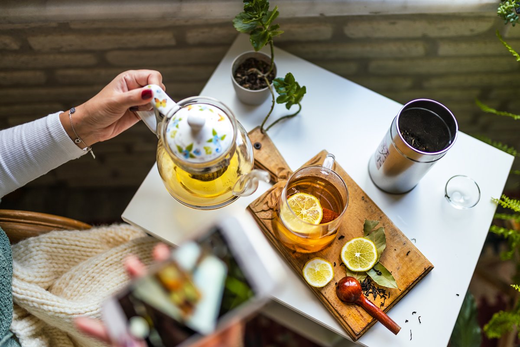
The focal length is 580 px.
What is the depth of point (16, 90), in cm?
116.6
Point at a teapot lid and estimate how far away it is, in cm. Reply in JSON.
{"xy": [199, 132], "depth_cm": 70.3}
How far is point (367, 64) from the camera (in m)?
1.164
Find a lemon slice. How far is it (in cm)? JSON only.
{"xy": [359, 254], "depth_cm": 83.3}
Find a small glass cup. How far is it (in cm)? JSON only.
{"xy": [327, 201], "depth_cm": 84.1}
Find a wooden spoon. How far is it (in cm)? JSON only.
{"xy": [358, 297], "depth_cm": 81.1}
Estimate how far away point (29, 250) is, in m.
0.890
